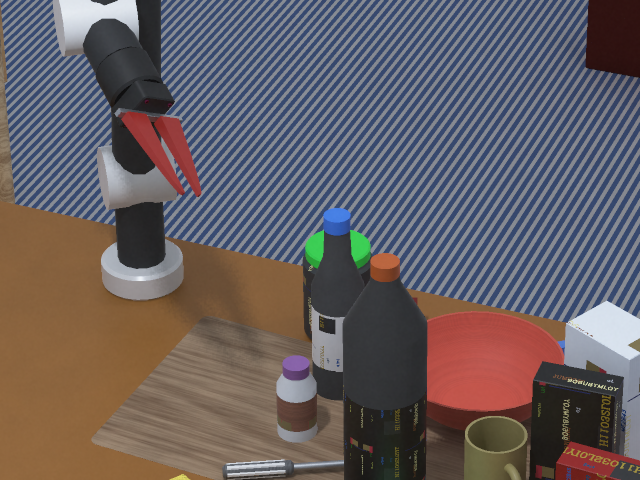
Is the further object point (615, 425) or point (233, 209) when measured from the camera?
point (233, 209)

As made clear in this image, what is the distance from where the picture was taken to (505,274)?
4964 millimetres

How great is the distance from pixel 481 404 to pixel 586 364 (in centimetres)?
21.2

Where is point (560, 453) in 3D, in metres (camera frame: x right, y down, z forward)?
(0.253, 0.224, 2.796)

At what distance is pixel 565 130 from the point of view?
5406mm

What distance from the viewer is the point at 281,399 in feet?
9.671

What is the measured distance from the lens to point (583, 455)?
2683 millimetres

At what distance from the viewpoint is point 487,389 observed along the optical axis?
3.044 metres

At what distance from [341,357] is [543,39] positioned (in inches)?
111.08

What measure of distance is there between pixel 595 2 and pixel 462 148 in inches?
17.96

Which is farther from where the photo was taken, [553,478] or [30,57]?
[30,57]

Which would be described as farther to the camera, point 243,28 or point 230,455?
point 243,28

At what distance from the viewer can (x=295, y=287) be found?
323.3 cm

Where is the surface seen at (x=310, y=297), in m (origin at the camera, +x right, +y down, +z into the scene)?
(-0.011, 0.067, 3.098)

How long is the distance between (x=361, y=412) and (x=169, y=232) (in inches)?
92.97

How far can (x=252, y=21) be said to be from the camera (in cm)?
581.7

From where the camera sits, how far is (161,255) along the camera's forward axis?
10.552 ft
